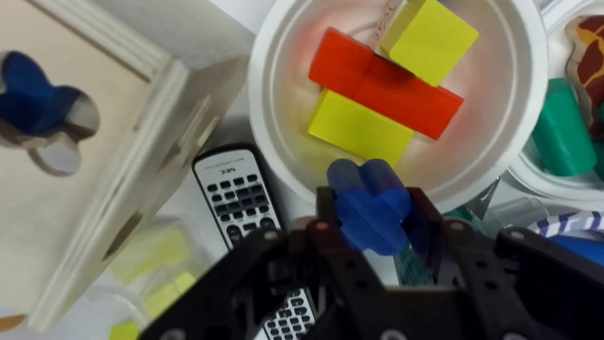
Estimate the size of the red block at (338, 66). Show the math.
Actual size ≈ 3.0 cm
Endpoints: (328, 88), (353, 38)
Size in the image = √((353 − 328)² + (88 − 38)²) = 56 px
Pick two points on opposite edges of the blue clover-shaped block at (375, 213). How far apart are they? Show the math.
Actual size ≈ 4.8 cm
Endpoints: (363, 165), (386, 255)
Size in the image = √((386 − 363)² + (255 − 165)²) = 93 px
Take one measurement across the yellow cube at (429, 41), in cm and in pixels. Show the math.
Actual size ≈ 3.7 cm
Endpoints: (397, 17), (457, 62)
Size in the image = √((457 − 397)² + (62 − 17)²) = 75 px
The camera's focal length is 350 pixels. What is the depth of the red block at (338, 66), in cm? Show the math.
Depth = focal length × actual size / size in the image = 350 × 3.0 / 56 = 18.8 cm
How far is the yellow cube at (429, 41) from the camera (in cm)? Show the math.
Depth = focal length × actual size / size in the image = 350 × 3.7 / 75 = 17.3 cm
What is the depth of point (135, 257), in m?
0.29
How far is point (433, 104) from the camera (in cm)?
20.4
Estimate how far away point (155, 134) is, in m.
0.11
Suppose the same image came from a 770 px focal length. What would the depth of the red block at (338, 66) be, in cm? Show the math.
Depth = focal length × actual size / size in the image = 770 × 3.0 / 56 = 41.2 cm
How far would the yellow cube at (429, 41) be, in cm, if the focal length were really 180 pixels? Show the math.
Depth = focal length × actual size / size in the image = 180 × 3.7 / 75 = 8.9 cm
